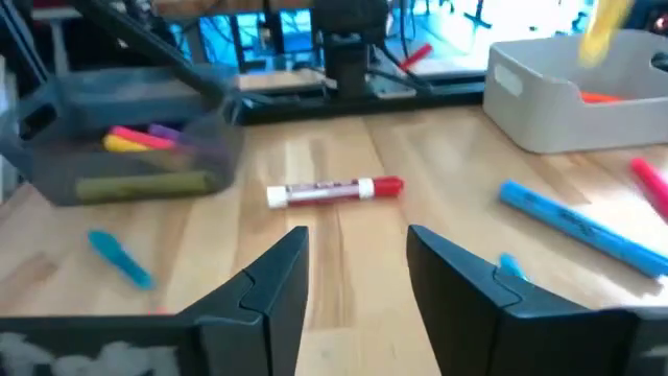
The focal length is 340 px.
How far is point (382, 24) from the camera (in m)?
0.377
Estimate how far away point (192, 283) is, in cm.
24.4
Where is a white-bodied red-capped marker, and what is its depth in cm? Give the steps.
Pixel: (334, 190)
Opposite edges: (266, 198), (403, 185)
Span in the image = √((403 - 266)² + (198 - 185)²) = 138 px
Actual span ≈ 12.1 cm
Depth = focal length × actual span / span in the image = 340 × 12.1 / 138 = 29.8 cm
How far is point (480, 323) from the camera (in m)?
0.066
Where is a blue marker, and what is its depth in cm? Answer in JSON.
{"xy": [576, 229], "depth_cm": 25.5}
